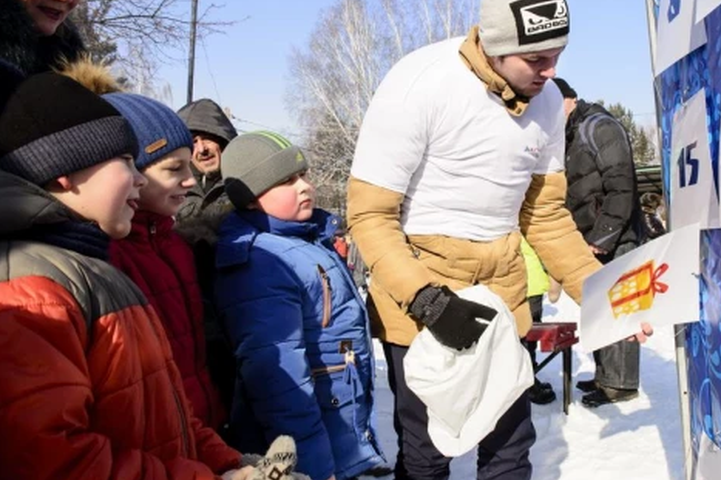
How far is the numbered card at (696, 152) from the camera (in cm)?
191.5
